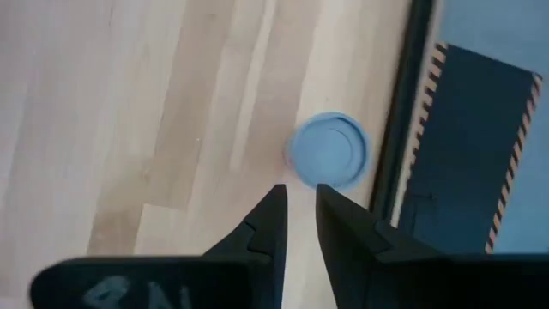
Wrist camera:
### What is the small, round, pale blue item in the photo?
It appears to be a small round container or lid with a raised rim.

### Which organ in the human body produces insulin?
The pancreas

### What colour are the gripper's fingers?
The gripper's fingers are black.

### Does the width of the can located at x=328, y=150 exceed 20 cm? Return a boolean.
false

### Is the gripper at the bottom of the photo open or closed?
Partly open

